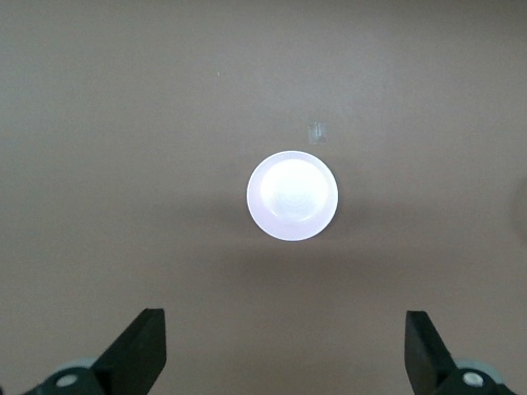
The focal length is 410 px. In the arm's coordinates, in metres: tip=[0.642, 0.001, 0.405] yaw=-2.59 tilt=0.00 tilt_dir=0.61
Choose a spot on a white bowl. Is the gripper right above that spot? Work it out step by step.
White bowl: pixel (292, 189)
Going straight down, the gripper lands at: (307, 183)
Gap right in the picture ≈ -0.021 m
Gap up in the picture ≈ -0.008 m
Picture right, in the arm's axes = (cos(yaw), sin(yaw)) = (cos(-2.59), sin(-2.59)) = (-0.852, -0.524)
Picture up, in the arm's axes = (-sin(yaw), cos(yaw)) = (0.524, -0.852)
Move = gap right × picture right + gap up × picture up = -0.021 × (-0.852, -0.524) + (-0.008) × (0.524, -0.852) = (0.014, 0.018) m
Goal = tip + move = (0.642, 0.001) + (0.014, 0.018) = (0.656, 0.019) m
Length of the move = √(0.014² + 0.018²) = 0.023 m
Lined up (within 0.02 m)? 0.023 ≥ 0.02, so no
